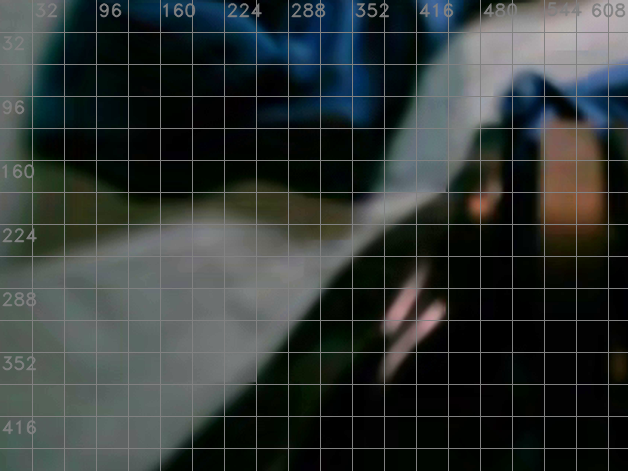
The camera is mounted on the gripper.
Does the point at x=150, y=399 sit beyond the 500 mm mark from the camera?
No.
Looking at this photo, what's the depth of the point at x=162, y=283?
288 mm.
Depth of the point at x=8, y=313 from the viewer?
292 mm.
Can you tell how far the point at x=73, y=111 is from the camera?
303 mm.
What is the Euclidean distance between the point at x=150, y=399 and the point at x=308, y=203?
80 mm.
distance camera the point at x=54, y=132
306 mm.
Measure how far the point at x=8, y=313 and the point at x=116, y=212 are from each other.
45 mm.
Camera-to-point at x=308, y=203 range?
288 mm.
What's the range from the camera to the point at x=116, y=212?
297 mm.
